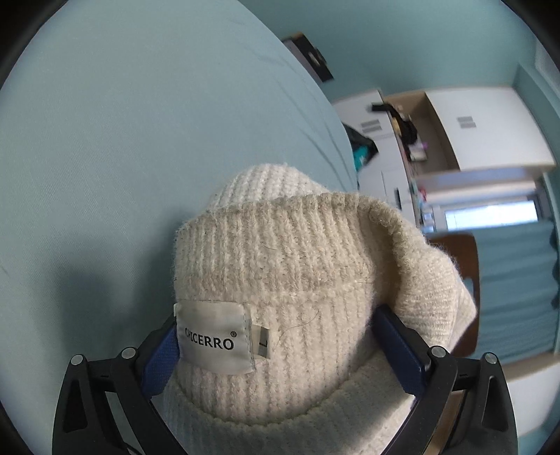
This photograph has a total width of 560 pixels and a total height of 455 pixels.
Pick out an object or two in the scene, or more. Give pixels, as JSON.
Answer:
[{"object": "bed sheet", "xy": [105, 140]}, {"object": "cream knit hat", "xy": [280, 266]}]

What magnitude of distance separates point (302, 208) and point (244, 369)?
7.8cm

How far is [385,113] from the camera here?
4.194 feet

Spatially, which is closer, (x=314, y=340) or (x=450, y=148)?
(x=314, y=340)

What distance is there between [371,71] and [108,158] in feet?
5.845

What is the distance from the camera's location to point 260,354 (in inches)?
3.30

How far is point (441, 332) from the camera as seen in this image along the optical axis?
8.1cm

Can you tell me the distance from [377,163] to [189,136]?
1367 millimetres

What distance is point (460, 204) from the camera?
1.327m

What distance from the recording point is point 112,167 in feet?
0.465

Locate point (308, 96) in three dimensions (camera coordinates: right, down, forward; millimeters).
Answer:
(75, -416, 521)

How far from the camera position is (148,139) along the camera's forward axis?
16.8 cm

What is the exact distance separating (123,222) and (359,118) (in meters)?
1.726

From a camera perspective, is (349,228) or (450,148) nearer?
(349,228)

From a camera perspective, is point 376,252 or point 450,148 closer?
point 376,252

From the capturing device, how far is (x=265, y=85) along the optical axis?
0.345 meters

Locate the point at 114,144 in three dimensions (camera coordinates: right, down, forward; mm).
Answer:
(-155, -89, 140)

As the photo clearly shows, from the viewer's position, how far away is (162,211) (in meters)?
0.180
